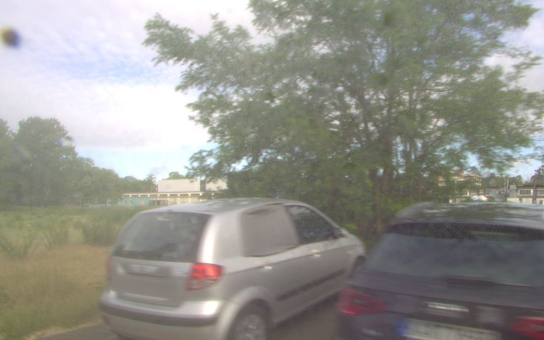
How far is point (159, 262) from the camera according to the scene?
366cm

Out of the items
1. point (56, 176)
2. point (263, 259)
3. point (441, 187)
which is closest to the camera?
point (263, 259)

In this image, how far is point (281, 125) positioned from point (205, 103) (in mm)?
1438

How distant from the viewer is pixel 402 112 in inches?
352

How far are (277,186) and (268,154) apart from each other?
3.84 ft

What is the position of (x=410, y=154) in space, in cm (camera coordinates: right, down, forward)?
(443, -47, 1264)

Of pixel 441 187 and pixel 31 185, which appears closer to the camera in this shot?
pixel 441 187

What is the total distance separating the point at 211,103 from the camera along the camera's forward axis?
6898 millimetres

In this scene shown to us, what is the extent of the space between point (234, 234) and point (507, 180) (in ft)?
25.6

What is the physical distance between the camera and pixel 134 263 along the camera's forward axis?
12.4 ft

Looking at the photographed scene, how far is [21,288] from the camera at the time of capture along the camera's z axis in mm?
6535

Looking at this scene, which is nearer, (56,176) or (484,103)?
(484,103)

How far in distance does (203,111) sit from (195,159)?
219 centimetres

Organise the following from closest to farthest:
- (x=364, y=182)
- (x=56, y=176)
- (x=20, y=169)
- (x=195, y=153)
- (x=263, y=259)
(x=263, y=259) < (x=364, y=182) < (x=195, y=153) < (x=56, y=176) < (x=20, y=169)

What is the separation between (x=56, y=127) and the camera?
180 feet

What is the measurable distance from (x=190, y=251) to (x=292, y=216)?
141 centimetres

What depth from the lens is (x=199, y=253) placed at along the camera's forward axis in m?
3.49

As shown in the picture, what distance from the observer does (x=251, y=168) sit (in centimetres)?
1027

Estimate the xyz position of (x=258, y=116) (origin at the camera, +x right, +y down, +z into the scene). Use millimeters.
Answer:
(-218, -944, 7599)

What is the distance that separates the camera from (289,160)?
7.65 m

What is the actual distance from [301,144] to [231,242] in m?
4.07

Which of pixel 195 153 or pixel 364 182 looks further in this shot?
pixel 195 153

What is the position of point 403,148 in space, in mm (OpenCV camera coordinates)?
(4971, -790, 14935)
